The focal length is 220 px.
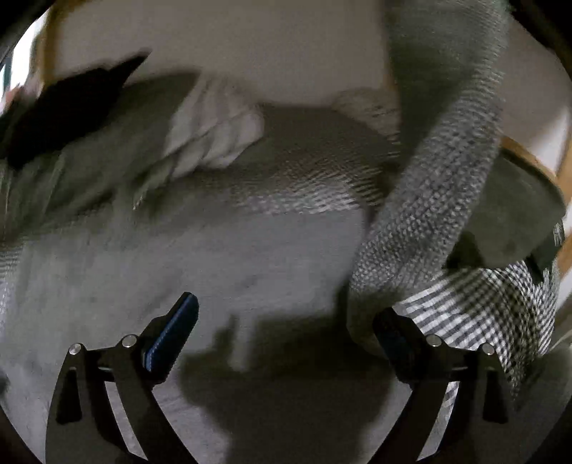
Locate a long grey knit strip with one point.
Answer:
(447, 186)

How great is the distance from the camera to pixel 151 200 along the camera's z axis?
272 mm

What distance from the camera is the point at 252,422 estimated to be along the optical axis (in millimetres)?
110

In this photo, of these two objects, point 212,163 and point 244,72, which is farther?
point 244,72

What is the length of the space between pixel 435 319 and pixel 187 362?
8.89 inches

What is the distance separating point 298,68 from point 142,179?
3.280 feet

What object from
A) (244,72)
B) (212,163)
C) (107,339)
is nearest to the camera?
(107,339)

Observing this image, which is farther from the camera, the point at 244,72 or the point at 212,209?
the point at 244,72

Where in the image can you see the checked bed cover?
[476, 300]

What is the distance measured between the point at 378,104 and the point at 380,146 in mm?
338

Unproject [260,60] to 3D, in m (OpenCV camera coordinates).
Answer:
(-0.109, -0.854, 0.806)

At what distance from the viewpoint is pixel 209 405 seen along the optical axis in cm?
11.5

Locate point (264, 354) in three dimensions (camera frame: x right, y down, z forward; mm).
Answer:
(-14, 88, 149)

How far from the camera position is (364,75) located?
0.939 meters

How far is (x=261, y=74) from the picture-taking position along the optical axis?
85.9 centimetres

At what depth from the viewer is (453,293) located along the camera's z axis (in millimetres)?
187

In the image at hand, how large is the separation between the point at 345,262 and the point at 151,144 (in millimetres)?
366

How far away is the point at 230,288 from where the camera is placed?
185 mm

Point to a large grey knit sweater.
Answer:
(426, 202)

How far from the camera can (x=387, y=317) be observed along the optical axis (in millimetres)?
88
